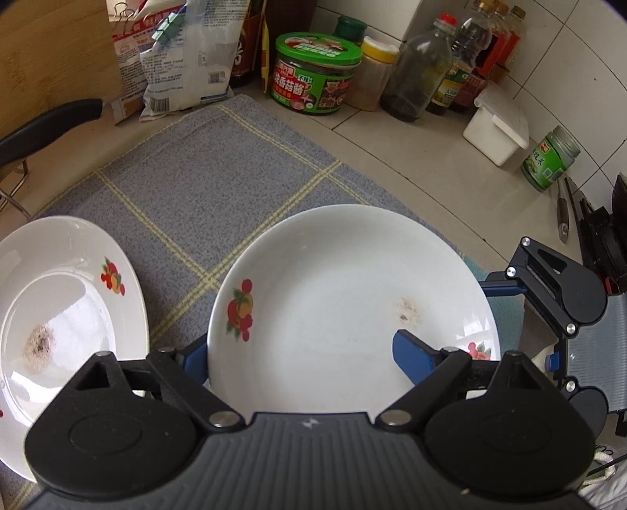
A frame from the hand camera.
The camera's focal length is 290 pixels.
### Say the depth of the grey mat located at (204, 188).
8.9 in

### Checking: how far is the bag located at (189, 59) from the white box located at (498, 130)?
16.7 in

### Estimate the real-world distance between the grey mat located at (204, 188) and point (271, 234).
4.6 in

